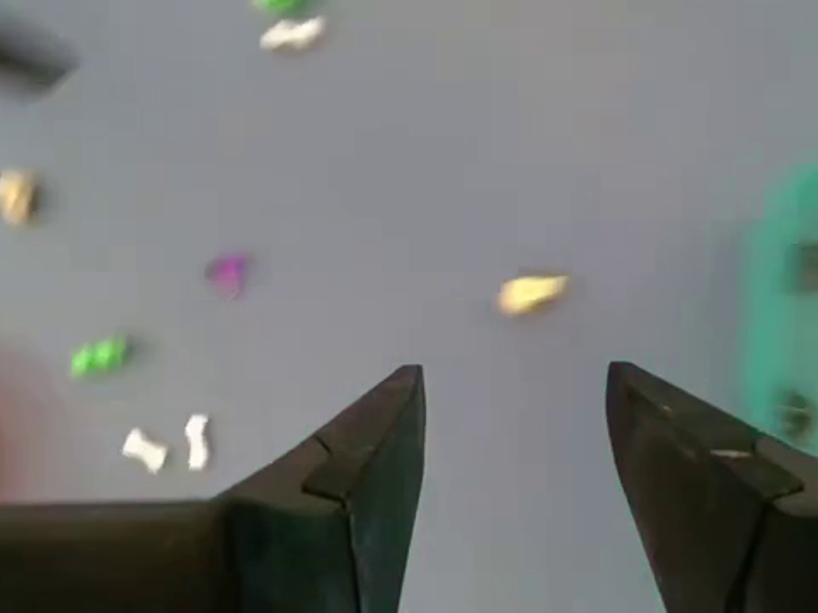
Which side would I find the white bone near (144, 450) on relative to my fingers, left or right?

Left.

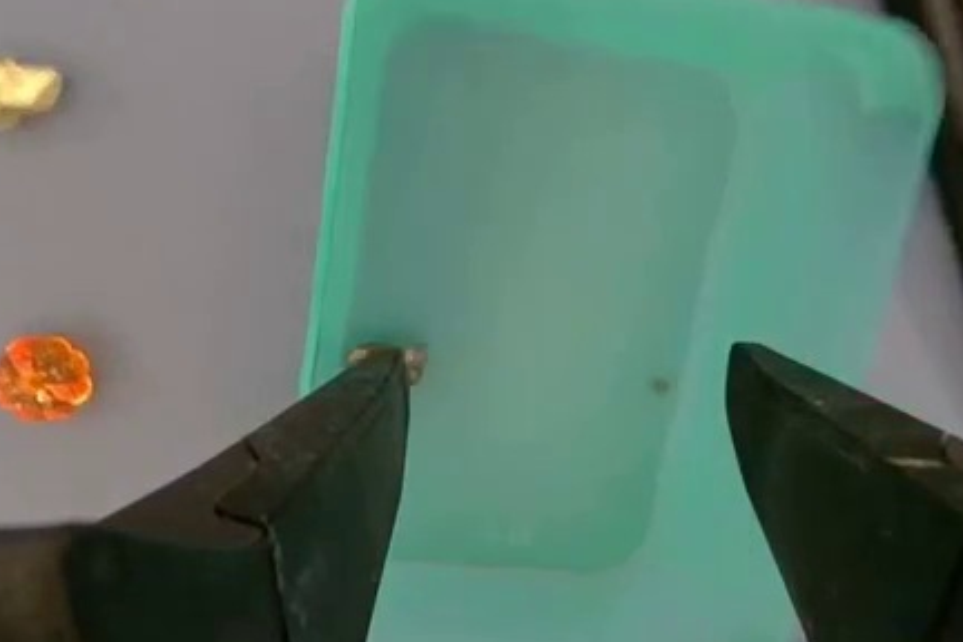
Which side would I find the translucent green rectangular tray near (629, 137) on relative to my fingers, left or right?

Right.

